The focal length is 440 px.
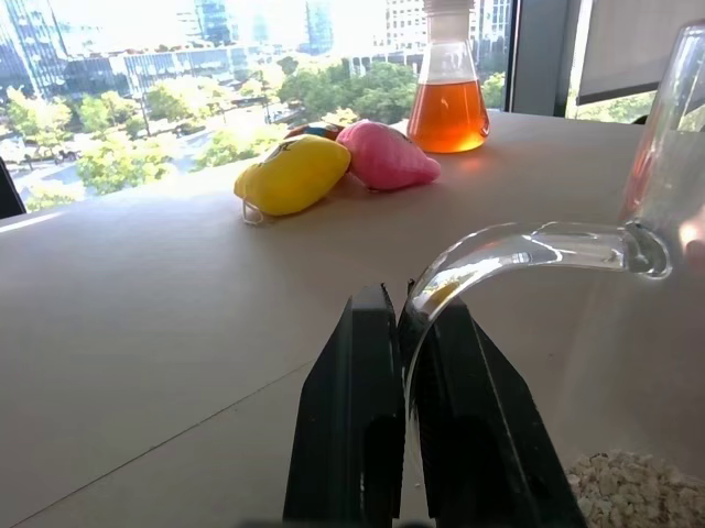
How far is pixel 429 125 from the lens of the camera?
493 millimetres

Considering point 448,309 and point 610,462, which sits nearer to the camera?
point 448,309

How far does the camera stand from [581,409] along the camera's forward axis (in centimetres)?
15.8

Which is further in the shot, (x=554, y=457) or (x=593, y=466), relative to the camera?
(x=593, y=466)

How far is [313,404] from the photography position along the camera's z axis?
6.5 centimetres

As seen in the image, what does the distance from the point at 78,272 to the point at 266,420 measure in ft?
0.770

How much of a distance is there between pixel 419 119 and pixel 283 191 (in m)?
0.216

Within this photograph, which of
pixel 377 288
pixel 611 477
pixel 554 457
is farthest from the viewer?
pixel 611 477

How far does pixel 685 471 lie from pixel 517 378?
11.6cm

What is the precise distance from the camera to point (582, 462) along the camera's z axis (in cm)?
13.8

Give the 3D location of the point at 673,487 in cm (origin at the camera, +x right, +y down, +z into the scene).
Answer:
(9.7, 6.8, 12.9)

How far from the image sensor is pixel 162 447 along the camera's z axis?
0.561 feet

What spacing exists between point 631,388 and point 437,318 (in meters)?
0.132

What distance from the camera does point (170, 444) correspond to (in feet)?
0.563

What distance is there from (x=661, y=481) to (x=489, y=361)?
0.107 meters

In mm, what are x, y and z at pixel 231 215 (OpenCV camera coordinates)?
(-112, -46, 401)

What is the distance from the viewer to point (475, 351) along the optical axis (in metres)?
0.070

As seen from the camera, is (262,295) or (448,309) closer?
(448,309)

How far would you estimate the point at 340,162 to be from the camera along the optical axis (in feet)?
1.256

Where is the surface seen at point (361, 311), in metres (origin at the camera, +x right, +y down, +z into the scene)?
(0.002, 0.008, 0.076)

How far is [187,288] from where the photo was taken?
0.286 meters

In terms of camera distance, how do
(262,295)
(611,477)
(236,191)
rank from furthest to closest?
(236,191) → (262,295) → (611,477)
